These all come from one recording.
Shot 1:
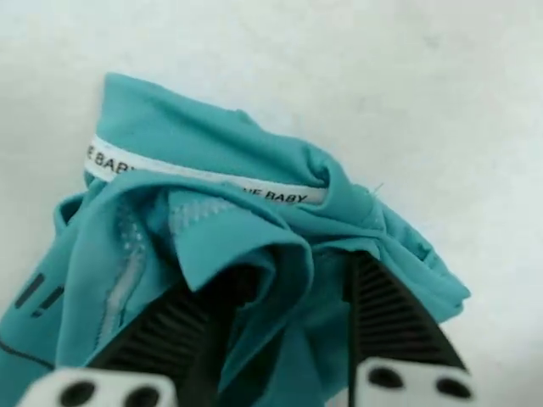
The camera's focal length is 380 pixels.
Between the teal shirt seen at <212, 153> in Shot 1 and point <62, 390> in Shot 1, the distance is 3 inches.
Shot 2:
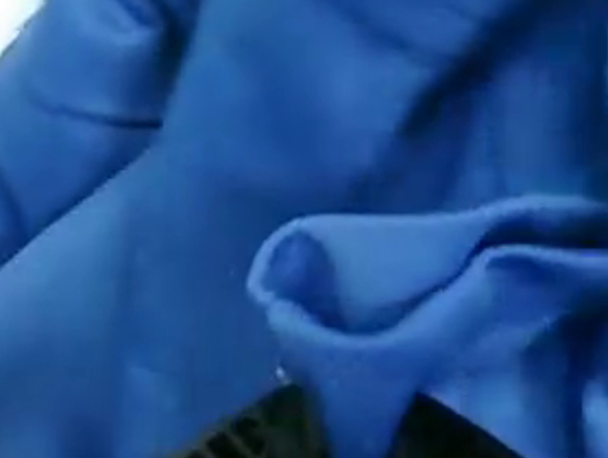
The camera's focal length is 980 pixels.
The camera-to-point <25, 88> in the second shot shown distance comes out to 6 inches.
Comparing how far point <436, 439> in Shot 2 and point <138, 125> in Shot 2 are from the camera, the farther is point <138, 125> in Shot 2.
